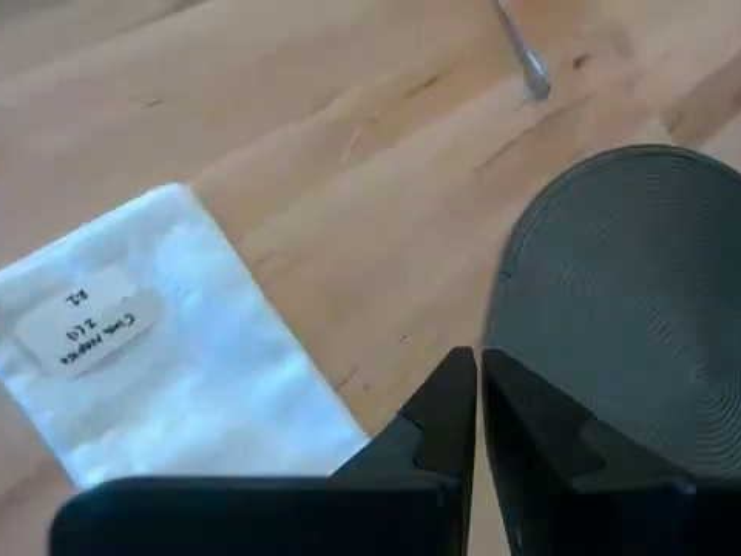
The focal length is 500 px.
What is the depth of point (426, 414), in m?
0.072
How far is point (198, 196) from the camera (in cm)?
28.2
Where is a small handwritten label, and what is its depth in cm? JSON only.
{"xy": [88, 328], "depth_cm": 25.2}
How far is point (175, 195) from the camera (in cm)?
27.4
